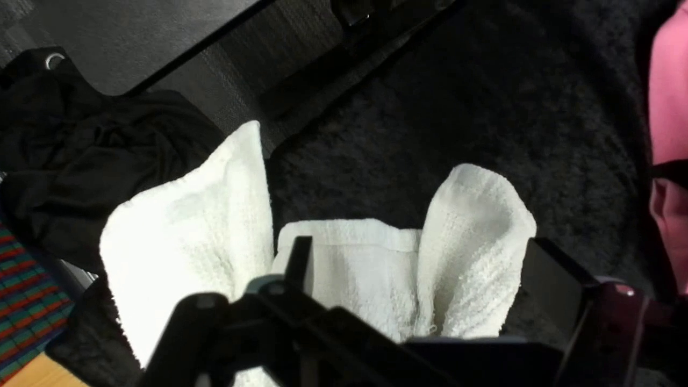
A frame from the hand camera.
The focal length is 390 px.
Query: Estimate the camera's range to the white terry towel located at column 366, row 279.
Result: The estimated depth of the white terry towel located at column 366, row 279 from the camera is 21.9 centimetres.
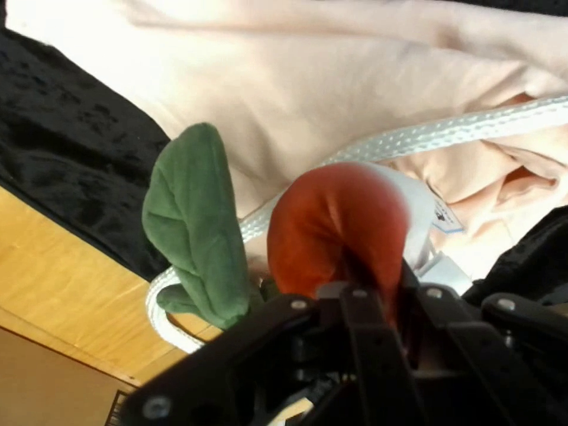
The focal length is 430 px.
Query: Estimate the camera's range to the surface at column 347, row 286.
Result: The estimated depth of the surface at column 347, row 286 from the camera is 13.2 centimetres.
